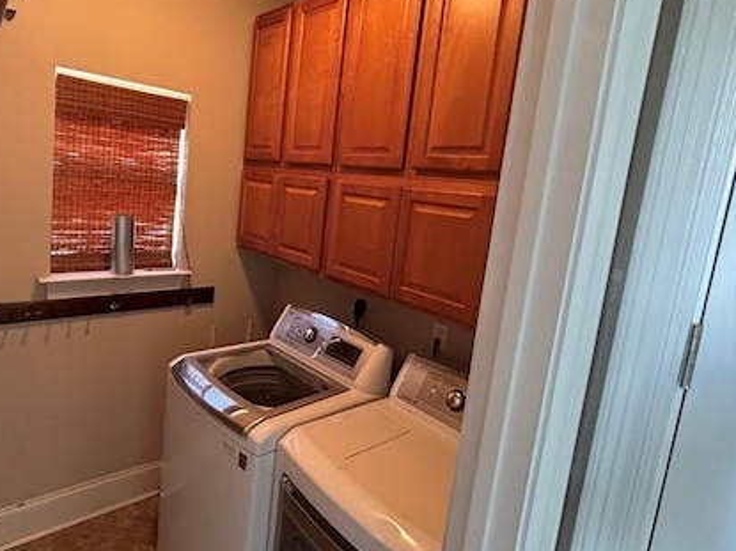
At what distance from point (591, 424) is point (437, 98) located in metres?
1.09

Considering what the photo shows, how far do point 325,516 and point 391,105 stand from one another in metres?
1.25

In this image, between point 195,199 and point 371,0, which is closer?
point 371,0

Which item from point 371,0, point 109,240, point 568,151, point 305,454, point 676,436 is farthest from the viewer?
point 109,240

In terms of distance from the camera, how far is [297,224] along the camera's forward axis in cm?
202

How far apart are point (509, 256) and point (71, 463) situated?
89.5 inches

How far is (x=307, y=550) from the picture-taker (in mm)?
1309

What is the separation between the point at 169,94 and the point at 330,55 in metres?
0.80

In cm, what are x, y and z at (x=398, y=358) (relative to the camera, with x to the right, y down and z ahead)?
(12, 35, 209)

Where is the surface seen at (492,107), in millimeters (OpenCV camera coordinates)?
(337, -472, 1332)

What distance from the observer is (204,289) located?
2.35m

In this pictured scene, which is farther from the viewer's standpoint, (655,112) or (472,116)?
(472,116)

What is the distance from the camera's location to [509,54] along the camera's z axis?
1.28m

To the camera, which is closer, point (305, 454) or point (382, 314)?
point (305, 454)

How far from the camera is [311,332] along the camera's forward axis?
79.5 inches

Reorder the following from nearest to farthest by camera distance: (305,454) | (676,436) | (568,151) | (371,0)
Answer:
(568,151)
(676,436)
(305,454)
(371,0)

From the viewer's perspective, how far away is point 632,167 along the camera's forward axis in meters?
0.60

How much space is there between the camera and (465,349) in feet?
6.23

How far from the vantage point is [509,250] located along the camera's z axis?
2.06ft

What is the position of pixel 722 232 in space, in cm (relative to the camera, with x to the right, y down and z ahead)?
(43, -6, 63)

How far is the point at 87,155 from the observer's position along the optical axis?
1861mm

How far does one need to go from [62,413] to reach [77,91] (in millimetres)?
1392

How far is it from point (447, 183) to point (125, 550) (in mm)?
2039
